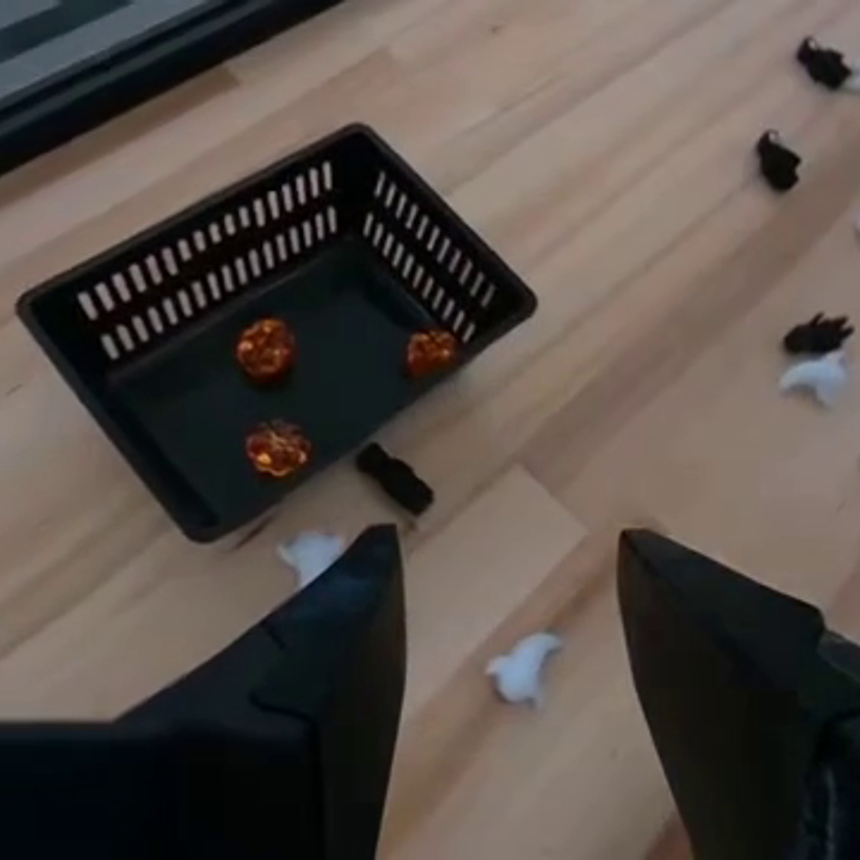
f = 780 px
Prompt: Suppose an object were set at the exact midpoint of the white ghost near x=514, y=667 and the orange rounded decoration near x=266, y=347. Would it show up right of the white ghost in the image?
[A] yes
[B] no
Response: [B] no

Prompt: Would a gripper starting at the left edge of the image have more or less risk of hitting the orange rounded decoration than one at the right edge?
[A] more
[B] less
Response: [A] more

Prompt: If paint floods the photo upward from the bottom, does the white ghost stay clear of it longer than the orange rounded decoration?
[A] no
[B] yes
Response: [A] no

